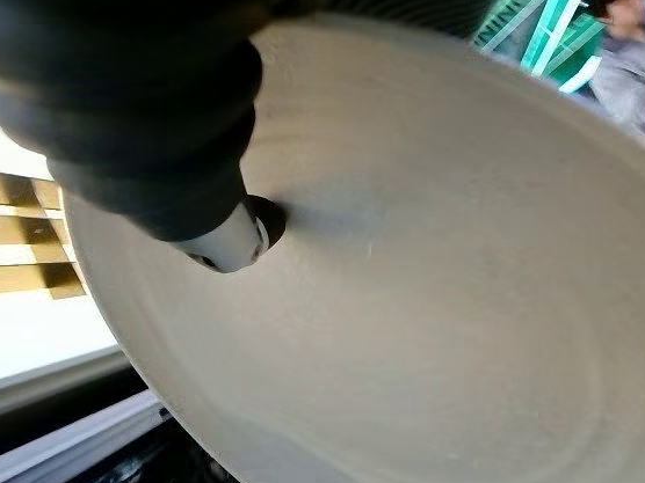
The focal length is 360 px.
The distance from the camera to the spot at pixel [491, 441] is 116 mm.
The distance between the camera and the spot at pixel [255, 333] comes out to 160 mm.
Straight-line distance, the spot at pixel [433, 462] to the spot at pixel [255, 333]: 84 mm.
